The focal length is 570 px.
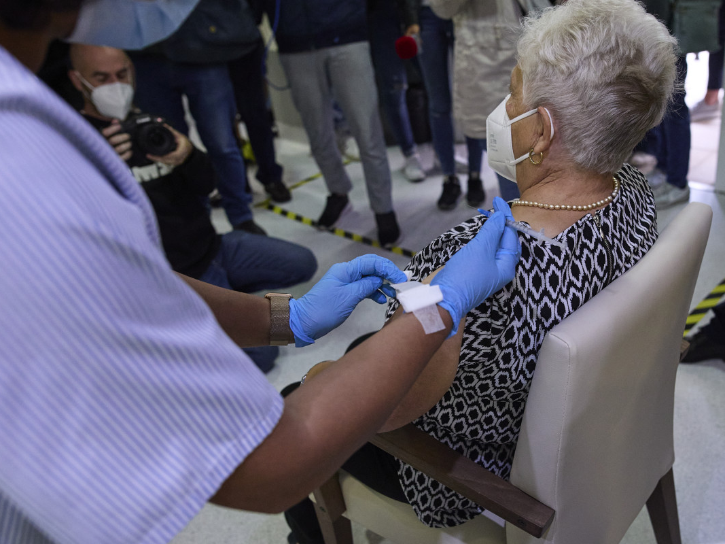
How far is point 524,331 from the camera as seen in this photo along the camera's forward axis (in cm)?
87

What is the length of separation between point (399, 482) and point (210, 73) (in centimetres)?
225

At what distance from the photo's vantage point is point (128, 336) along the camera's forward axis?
17.6 inches

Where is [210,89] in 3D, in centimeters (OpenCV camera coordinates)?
(-73, -88, 275)

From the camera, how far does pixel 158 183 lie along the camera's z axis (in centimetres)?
206

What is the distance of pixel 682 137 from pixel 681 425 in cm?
157

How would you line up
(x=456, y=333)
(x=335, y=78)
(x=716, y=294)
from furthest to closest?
(x=335, y=78) → (x=716, y=294) → (x=456, y=333)

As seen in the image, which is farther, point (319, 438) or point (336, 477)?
point (336, 477)

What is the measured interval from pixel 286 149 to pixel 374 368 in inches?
169

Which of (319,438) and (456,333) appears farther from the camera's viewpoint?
(456,333)

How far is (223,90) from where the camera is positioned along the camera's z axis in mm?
2804

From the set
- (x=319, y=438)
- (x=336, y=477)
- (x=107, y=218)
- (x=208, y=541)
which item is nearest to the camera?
(x=107, y=218)

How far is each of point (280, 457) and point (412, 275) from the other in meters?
0.53

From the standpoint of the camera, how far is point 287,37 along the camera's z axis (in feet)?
8.63

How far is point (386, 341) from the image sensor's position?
0.63m

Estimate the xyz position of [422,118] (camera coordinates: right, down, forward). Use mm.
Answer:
(375, -953, 3573)

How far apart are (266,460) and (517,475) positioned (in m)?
0.51

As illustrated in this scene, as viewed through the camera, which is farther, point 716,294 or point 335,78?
point 335,78

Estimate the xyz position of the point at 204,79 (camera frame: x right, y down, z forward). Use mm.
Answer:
(-751, -913, 2721)

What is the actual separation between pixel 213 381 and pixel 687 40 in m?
2.65

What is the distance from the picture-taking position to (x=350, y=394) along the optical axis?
1.92 ft

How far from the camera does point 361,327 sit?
2.34 metres

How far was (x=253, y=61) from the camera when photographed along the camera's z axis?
3.09 m
